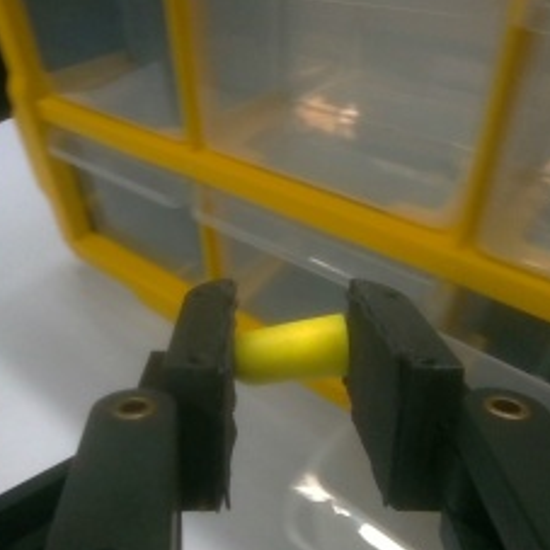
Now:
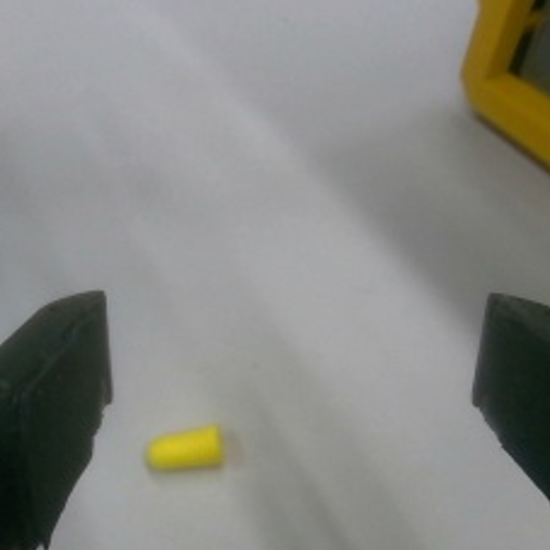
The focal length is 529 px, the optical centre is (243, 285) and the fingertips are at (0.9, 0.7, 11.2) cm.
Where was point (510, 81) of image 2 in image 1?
[93, 237]
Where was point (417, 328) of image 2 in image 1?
[32, 429]
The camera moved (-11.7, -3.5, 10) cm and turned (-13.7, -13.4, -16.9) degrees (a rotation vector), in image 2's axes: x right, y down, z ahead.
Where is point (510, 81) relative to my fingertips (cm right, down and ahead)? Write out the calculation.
Same point in image 1: (93, 237)
Lens distortion: small
With the camera's turn undone = (93, 237) rotated by (13.7, 13.4, 16.9) degrees = (254, 84)
Disparity in x = 254 - 510 = -256 px
Pixels from centre = 254 - 243 = 11 px
Depth = (focal length × move right - pixels from centre × move ahead) / disparity = (529 × (-11.7) - 11 × 10) / (-256) = (-6189.3 - 110) / (-256) = -6299.3 / (-256) = 24.6 cm
Right of the camera = (x - centre x) × depth / focal length = (510 - 243) × 24.6 / 529 = 12.4 cm
Down from the camera = (y - centre y) × depth / focal length = (81 - 285) × 24.6 / 529 = -9.5 cm
From the fingertips = (right, down, depth) - fingertips = (12.4, -9.5, 24.6) - (0.9, 0.7, 11.2) = (11.5, -10.2, 13.4) cm
Between the fingers? no
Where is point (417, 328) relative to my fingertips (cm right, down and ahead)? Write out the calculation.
Same point in image 1: (32, 429)
Lens distortion: small
With the camera's turn undone = (32, 429) rotated by (13.7, 13.4, 16.9) degrees = (156, 252)
Disparity in x = 156 - 417 = -261 px
Pixels from centre = 156 - 243 = -87 px
Depth = (focal length × move right - pixels from centre × move ahead) / disparity = (529 × (-11.7) - (-87) × 10) / (-261) = (-6189.3 - (-870)) / (-261) = -5319.3 / (-261) = 20.4 cm
Right of the camera = (x - centre x) × depth / focal length = (417 - 243) × 20.4 / 529 = 6.7 cm
Down from the camera = (y - centre y) × depth / focal length = (328 - 285) × 20.4 / 529 = 1.7 cm
From the fingertips = (right, down, depth) - fingertips = (6.7, 1.7, 20.4) - (0.9, 0.7, 11.2) = (5.8, 1.0, 9.2) cm
Between the fingers? no
